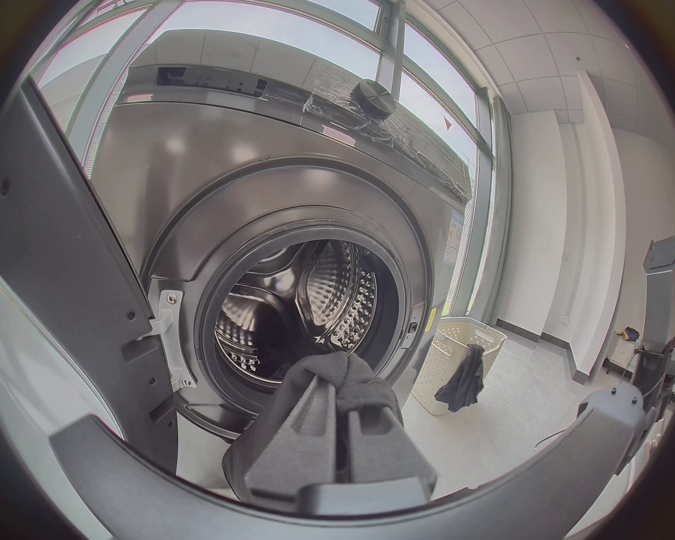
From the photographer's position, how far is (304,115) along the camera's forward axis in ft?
0.506

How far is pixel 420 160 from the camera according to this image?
0.236 m

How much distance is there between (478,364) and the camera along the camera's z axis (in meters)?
0.462

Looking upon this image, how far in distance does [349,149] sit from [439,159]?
18.2cm

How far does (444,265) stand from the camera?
1.104 ft

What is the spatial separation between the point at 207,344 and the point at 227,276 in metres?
0.084

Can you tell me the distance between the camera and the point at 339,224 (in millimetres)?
214

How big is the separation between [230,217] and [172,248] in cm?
6.5

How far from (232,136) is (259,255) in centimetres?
12.1

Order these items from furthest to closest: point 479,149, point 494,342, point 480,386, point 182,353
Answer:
1. point 479,149
2. point 494,342
3. point 480,386
4. point 182,353

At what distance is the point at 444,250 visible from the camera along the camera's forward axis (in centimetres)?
32.5

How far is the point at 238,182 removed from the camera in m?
0.153

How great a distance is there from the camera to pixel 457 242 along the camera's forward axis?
0.346 metres

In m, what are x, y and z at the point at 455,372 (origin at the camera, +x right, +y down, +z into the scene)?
(0.413, 0.358, 0.517)

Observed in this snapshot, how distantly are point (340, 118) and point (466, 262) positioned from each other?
197.5 centimetres

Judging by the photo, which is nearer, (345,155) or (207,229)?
(207,229)

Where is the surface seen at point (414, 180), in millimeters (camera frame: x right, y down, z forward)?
(115, -134, 245)

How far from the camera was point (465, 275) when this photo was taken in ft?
5.440

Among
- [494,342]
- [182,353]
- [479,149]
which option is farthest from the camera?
[479,149]

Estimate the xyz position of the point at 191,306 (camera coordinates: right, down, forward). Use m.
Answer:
(-0.151, 0.038, 0.158)

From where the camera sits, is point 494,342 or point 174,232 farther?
point 494,342

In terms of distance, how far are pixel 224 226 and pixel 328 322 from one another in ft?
1.609
